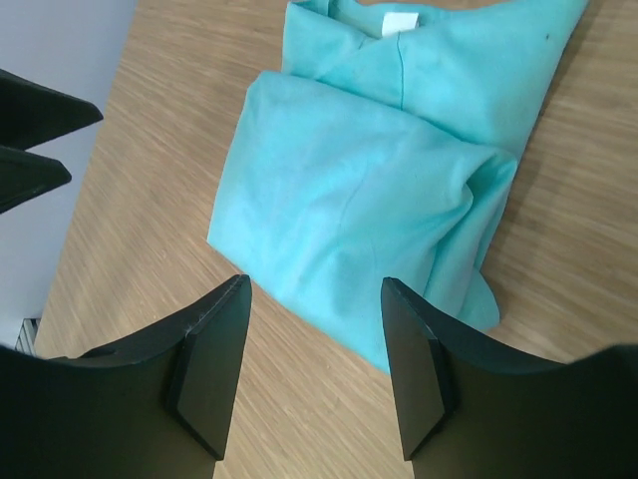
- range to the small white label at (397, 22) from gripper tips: 19.8 centimeters
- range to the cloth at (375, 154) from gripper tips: 10.6 centimeters
